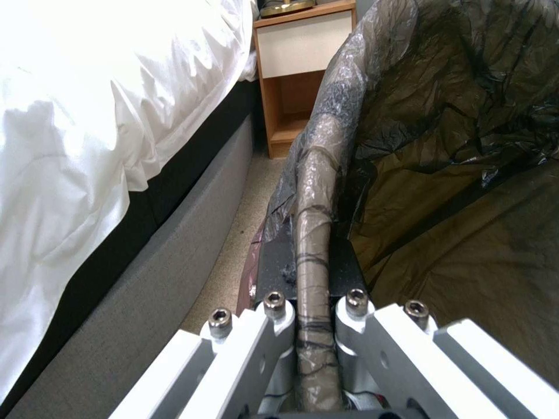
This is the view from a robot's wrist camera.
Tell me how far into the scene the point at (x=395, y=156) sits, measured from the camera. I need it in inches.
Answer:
Approximately 6.8 inches.
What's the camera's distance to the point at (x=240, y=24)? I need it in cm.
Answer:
It's roughly 81.0 centimetres from the lens.
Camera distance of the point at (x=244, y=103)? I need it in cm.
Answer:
Around 106.3 centimetres.
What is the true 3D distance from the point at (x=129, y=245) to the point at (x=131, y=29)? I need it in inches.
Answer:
It comes to 12.0 inches.
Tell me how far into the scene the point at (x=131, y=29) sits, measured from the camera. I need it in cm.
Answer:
It's roughly 52.7 centimetres from the lens.
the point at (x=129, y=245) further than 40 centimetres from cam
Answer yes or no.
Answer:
Yes
